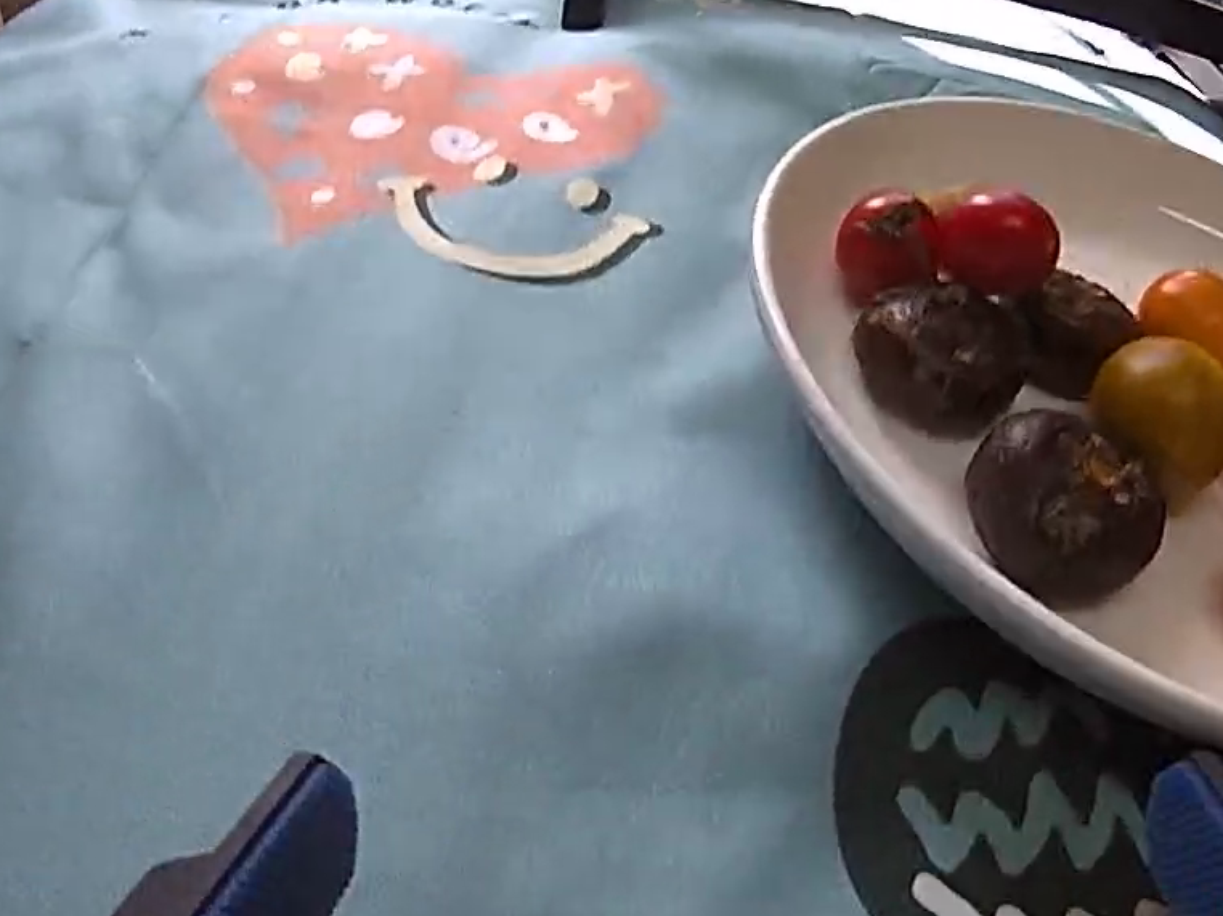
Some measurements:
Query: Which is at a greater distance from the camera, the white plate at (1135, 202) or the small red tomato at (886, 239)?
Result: Looking at the white plate at (1135, 202) and the small red tomato at (886, 239), the one further back is the white plate.
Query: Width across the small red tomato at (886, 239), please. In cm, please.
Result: Side to side, the width of the small red tomato at (886, 239) is about 2.8 centimetres.
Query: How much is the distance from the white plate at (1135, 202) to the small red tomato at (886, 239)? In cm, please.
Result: distance from the white plate at (1135, 202) to the small red tomato at (886, 239) is roughly 14.0 centimetres
